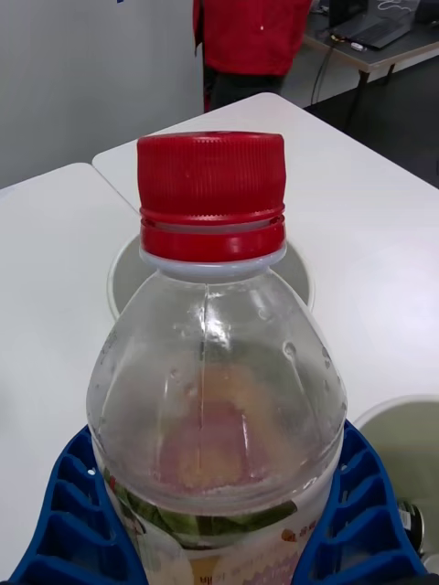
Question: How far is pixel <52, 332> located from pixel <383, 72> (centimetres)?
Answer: I get 354.7 centimetres.

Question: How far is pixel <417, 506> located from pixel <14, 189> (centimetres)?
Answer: I get 89.3 centimetres.

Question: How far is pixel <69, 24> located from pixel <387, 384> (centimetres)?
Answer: I get 172.0 centimetres.

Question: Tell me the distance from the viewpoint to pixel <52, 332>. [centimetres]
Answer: I'd say 57.7 centimetres.

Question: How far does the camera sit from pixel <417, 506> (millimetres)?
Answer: It's 381 millimetres away.

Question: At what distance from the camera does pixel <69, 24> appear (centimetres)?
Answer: Depth: 141.5 centimetres.

